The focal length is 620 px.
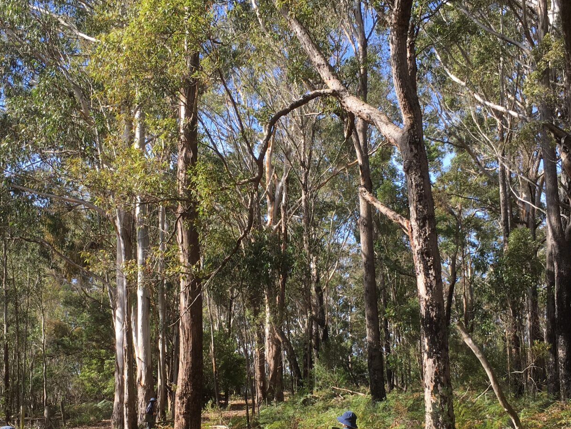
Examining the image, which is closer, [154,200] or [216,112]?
[154,200]

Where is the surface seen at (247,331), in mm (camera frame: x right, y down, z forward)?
(-1761, 5434, 28438)

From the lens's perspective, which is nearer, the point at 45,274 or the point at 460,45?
the point at 460,45

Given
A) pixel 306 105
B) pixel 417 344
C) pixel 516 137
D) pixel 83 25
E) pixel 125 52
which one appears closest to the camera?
pixel 125 52

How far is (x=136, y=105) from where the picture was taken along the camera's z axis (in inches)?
553

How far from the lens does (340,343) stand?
2612 centimetres

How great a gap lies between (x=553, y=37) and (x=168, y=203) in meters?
9.37

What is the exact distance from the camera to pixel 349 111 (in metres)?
10.5

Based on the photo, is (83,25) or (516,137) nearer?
(516,137)

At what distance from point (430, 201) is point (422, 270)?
1.00 metres

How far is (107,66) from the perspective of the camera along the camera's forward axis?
1203 centimetres

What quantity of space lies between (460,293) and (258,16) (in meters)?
30.8

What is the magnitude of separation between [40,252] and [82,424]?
31.5 ft

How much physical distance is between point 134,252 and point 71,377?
31.0 meters

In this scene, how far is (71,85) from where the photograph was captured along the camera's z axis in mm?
16863

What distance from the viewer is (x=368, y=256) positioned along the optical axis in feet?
56.6

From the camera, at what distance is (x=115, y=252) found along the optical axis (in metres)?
20.5

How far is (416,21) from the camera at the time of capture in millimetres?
10269

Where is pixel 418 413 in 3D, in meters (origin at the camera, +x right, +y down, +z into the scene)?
(2.18, 3.27, 10.00)

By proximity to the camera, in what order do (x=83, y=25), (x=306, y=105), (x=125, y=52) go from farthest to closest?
(x=306, y=105), (x=83, y=25), (x=125, y=52)

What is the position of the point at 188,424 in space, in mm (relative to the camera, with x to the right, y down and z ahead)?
(-2259, 4878, 14068)

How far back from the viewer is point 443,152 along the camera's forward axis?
2809cm

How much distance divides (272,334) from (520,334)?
11.8 meters
